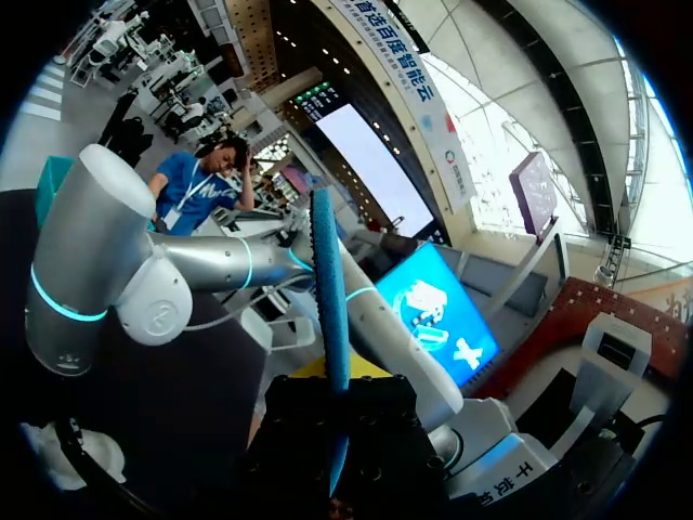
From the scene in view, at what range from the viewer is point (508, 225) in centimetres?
534.1

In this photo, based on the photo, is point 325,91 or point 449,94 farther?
point 325,91

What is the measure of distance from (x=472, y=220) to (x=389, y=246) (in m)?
3.025

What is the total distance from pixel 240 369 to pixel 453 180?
710.2 cm

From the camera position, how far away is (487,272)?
2.907m

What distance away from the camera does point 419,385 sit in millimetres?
277

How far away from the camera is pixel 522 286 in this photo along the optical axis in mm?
2241

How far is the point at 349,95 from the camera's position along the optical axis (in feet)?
19.514

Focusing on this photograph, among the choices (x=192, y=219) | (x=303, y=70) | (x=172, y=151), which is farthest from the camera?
(x=303, y=70)

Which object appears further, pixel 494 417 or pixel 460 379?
pixel 460 379

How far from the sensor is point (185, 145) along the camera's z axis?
4.043 metres

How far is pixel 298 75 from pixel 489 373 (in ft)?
28.551

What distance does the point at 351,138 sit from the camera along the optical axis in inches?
250.70

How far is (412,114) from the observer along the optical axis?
541.2 cm

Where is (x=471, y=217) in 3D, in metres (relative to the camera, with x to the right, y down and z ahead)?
(4.120, -1.564, 6.526)

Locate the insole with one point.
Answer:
[330, 326]

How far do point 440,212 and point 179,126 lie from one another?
7353 mm

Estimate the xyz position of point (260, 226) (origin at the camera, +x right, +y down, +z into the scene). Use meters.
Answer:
(-1.553, -0.708, 3.991)
